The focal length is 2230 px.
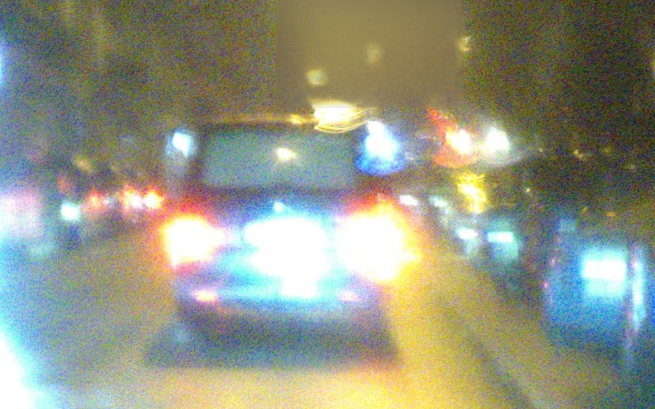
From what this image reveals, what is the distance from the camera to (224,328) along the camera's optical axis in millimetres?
18879

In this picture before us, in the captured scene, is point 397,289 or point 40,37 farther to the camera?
point 40,37

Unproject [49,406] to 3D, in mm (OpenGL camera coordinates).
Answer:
(-1825, -1315, -14641)

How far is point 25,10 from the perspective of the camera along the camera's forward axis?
55492mm

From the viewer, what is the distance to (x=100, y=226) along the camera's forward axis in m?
40.0

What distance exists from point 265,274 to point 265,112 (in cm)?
138

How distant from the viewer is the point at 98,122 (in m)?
54.7

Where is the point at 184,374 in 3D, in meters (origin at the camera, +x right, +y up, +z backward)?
(-1.07, -1.25, -16.60)

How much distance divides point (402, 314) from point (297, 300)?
2.95 feet

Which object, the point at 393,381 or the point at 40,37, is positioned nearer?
the point at 393,381

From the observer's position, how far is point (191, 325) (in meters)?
19.0

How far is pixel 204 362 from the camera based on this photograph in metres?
18.7

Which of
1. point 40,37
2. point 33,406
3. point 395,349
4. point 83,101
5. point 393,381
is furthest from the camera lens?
point 83,101

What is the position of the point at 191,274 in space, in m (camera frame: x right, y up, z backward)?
(-1.16, -0.59, -19.05)

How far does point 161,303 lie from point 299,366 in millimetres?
1278

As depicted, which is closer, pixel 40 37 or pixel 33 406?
pixel 33 406

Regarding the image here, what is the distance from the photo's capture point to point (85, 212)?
40.2 m

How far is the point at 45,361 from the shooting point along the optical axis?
17837 millimetres

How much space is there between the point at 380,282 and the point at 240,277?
3.94 feet

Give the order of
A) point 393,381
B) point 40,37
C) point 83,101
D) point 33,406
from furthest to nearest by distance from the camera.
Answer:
point 83,101 > point 40,37 > point 393,381 > point 33,406

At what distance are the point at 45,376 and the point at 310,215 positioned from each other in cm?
328

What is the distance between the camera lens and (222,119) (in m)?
19.1

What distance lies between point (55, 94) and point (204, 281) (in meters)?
43.1
